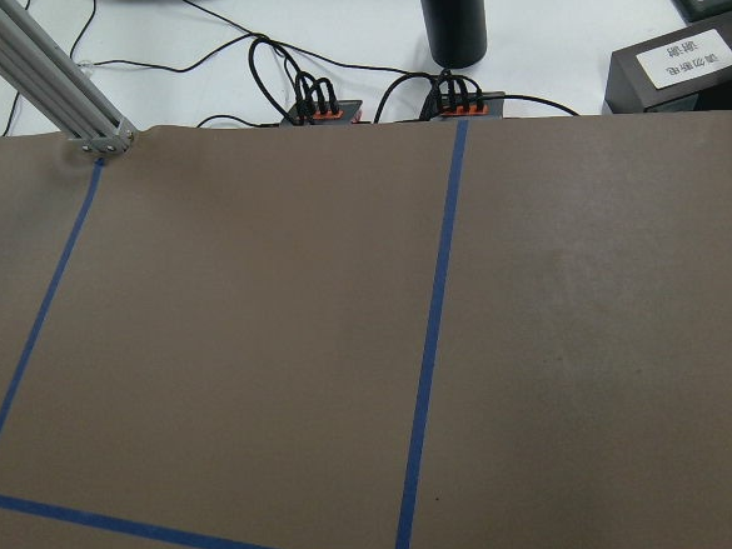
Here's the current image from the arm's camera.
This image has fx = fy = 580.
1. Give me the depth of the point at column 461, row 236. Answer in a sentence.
The distance from the camera to the point at column 461, row 236 comes out to 501 mm.
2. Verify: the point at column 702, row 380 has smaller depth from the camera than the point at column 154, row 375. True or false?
true
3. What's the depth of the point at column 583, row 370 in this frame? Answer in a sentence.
From the viewpoint of this photo, the point at column 583, row 370 is 428 mm away.
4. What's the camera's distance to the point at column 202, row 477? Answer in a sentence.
The estimated depth of the point at column 202, row 477 from the camera is 468 mm.
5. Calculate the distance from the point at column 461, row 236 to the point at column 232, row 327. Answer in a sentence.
Measured in 3D, the distance from the point at column 461, row 236 to the point at column 232, row 327 is 219 mm.
